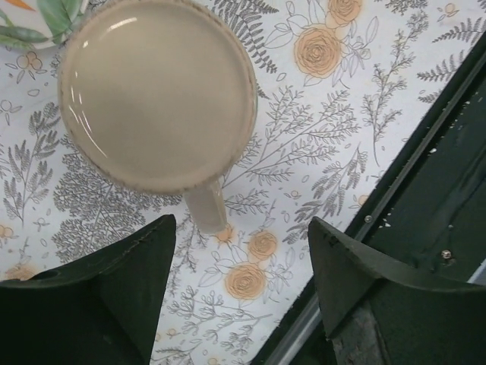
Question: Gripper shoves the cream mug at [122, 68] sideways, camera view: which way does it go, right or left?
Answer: left

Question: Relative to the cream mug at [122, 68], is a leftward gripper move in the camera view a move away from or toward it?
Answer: toward

